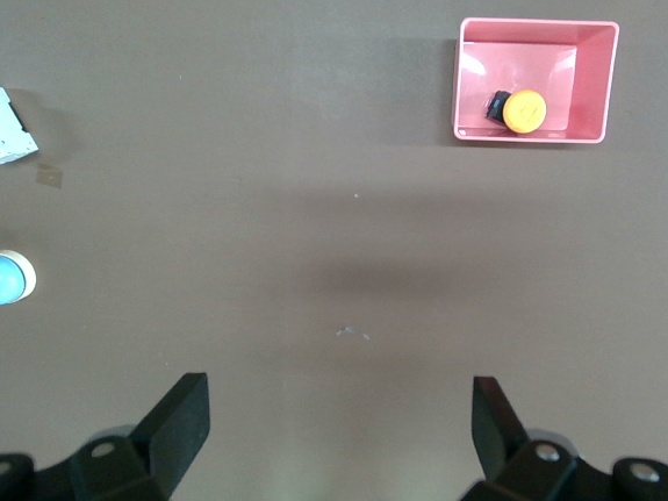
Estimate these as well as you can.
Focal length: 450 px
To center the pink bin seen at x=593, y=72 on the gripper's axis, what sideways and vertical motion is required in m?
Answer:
right by 0.229 meters and up by 0.175 meters
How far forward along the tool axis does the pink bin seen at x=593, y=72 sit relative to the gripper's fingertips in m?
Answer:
0.296 meters
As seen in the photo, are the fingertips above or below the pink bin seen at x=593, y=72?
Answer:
below
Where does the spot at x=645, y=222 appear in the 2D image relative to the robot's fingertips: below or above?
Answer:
above
